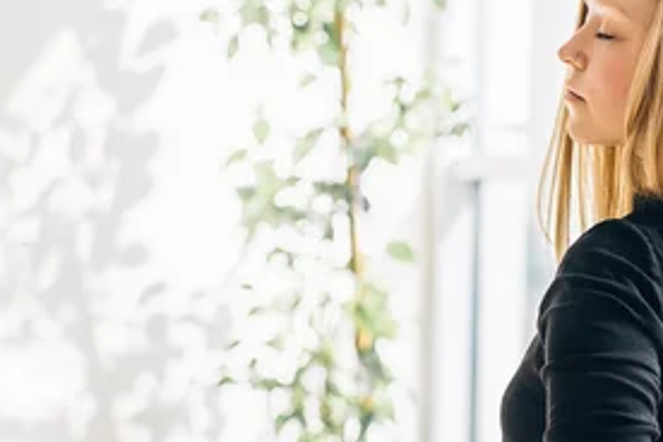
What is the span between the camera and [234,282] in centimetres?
290

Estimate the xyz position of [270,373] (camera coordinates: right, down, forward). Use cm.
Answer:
(-11, 27, 291)

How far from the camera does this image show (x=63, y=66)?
2699 mm

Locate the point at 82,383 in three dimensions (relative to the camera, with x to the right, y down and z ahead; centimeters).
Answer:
(-41, 27, 273)

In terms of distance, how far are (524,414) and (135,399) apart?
59.0 inches

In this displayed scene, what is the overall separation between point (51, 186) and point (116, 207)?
123mm

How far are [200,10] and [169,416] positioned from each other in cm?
71

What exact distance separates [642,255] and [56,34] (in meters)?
1.61

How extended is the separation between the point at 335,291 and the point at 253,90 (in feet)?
1.32

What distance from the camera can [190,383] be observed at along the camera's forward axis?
2.85m

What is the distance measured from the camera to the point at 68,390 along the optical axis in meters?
2.71

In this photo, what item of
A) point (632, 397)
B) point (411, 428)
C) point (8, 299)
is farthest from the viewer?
point (411, 428)

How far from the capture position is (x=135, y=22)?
109 inches

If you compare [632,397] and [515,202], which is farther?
[515,202]

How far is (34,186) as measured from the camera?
267 cm

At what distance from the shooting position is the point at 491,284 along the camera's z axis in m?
3.16

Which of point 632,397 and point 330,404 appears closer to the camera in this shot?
point 632,397

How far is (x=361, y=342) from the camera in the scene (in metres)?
2.72

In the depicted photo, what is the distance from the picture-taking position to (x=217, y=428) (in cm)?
288

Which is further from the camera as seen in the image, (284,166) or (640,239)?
(284,166)

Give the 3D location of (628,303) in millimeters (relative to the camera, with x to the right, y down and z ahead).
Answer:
(233, 65, 1253)

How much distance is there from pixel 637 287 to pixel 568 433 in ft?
0.43

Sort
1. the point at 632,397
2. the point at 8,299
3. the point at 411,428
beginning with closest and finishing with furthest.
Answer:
the point at 632,397, the point at 8,299, the point at 411,428
